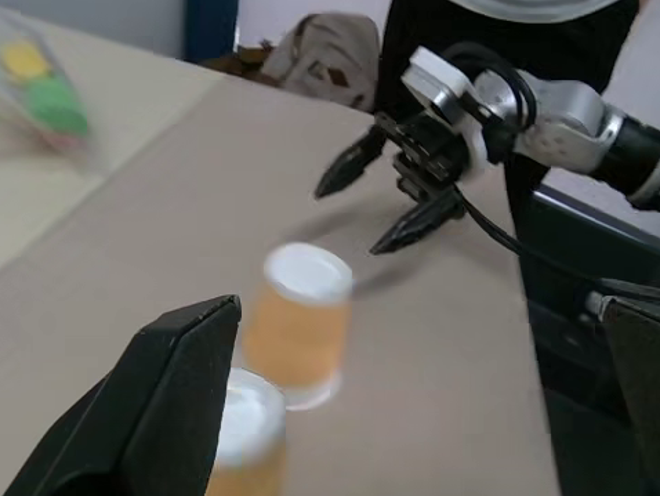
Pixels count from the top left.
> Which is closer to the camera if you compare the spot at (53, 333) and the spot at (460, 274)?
the spot at (53, 333)
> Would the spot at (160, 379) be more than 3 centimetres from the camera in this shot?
yes
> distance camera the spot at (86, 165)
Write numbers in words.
fifty-one centimetres
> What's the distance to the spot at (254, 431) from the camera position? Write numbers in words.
twenty-two centimetres
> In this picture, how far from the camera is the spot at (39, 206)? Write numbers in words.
forty-five centimetres
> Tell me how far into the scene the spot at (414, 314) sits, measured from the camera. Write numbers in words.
forty-three centimetres
